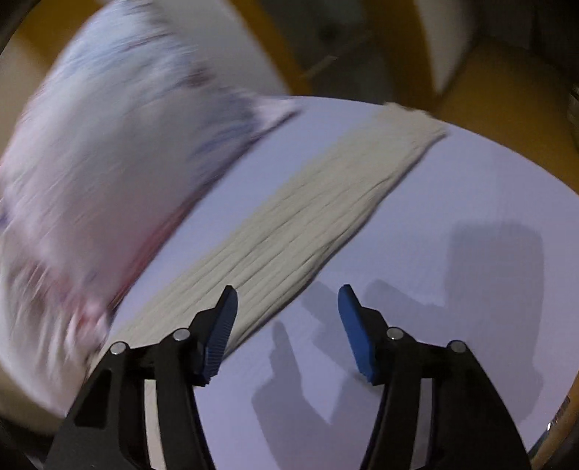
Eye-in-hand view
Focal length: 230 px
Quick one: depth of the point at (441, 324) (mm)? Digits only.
106

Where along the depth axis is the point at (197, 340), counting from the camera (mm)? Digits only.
73

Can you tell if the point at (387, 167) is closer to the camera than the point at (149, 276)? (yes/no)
Yes

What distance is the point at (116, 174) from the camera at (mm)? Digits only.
184

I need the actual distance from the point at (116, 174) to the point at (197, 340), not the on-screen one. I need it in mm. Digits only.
212

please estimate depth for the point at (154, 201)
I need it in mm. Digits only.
234

